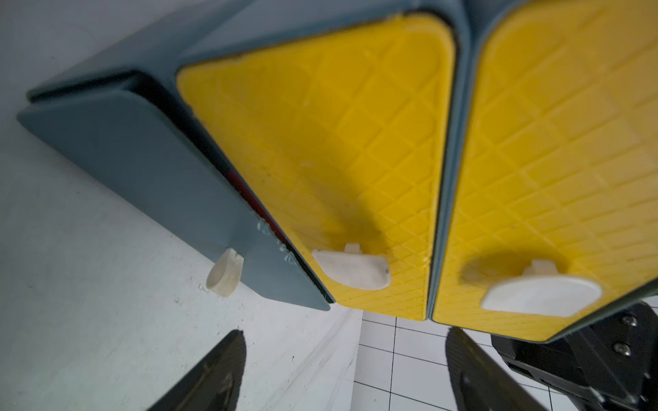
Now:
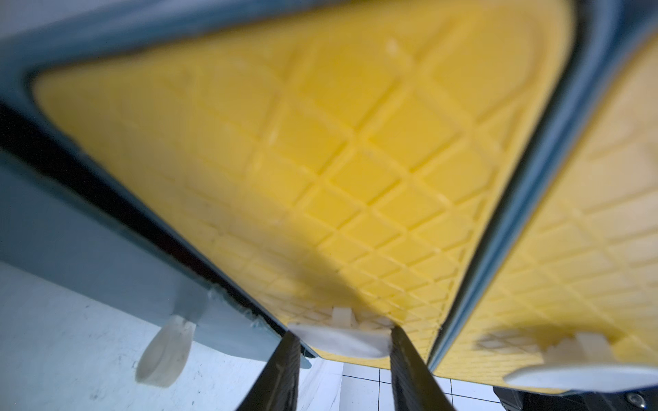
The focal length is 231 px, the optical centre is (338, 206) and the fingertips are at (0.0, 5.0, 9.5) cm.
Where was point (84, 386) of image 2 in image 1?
[171, 292]
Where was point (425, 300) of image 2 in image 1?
[413, 232]
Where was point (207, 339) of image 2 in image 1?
[250, 280]
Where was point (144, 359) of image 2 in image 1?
[210, 275]
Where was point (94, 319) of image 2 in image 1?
[175, 246]
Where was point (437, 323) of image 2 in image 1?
[426, 257]
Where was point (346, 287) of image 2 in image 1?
[354, 222]
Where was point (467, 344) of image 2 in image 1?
[452, 277]
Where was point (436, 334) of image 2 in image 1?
[428, 269]
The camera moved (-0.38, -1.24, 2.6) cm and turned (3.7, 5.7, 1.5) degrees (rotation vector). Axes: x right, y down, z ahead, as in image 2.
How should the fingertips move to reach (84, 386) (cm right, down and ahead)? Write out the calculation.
Same point in image 1: (171, 292)
Lens distortion: small
Without the rotation = (171, 292) rotated by (-3.7, -5.7, -1.5) degrees = (130, 323)
Shift in y = 323 - 386 = -63 px
Pixels from centre = 323 - 206 = 117 px
Depth = (focal length * move down - pixels from centre * move ahead) / shift = (231 * (-1.24) - 117 * 2.6) / (-63) = (-286.44 - 304.2) / (-63) = -590.64 / (-63) = 9.4 cm
Right of the camera: about -10.3 cm
Down from the camera: about 6.9 cm
From the fingertips = (right, down, depth) - fingertips = (-10.3, 6.9, 9.4) - (0.0, 5.0, 9.5) = (-10.3, 1.9, -0.1) cm
Between the fingers? no
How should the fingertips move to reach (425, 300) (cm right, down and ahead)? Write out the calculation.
Same point in image 1: (413, 232)
Lens distortion: small, but non-square pixels can throw off triangulation
Depth: about 7.9 cm
Right of the camera: about 3.0 cm
Down from the camera: about 3.0 cm
From the fingertips = (right, down, depth) - fingertips = (3.0, 3.0, 7.9) - (0.0, 5.0, 9.5) = (3.0, -2.0, -1.6) cm
Between the fingers? no
